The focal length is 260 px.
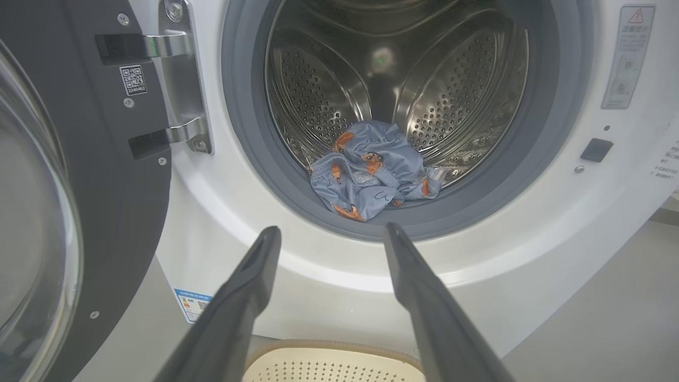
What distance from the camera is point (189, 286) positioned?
370mm

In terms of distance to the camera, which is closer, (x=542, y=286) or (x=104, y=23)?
(x=104, y=23)

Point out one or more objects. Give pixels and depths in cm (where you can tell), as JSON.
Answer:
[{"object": "clothes", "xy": [369, 170], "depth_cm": 35.3}, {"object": "washing machine door", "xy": [106, 222], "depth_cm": 17.7}, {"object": "drum", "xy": [329, 79]}]

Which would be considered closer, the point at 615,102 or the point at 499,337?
the point at 615,102

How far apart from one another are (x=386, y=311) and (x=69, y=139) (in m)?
0.374

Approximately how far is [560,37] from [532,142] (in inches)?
3.56

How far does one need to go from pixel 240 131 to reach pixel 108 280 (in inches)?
6.34

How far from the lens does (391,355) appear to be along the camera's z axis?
0.353 metres

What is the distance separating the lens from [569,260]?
0.286 m

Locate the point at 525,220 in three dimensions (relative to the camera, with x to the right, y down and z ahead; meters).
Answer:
(0.202, 0.039, 0.281)

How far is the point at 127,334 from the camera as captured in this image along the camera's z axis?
1.374 feet

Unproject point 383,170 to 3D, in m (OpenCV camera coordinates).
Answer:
(0.059, -0.020, 0.350)

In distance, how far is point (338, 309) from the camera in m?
0.370

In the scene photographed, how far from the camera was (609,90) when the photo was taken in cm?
20.4

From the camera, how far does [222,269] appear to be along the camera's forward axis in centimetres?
34.0

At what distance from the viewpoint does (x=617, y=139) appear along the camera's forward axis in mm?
223

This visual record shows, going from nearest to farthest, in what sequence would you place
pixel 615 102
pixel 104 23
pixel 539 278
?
1. pixel 104 23
2. pixel 615 102
3. pixel 539 278

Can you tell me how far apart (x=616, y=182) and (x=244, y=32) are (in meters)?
0.359
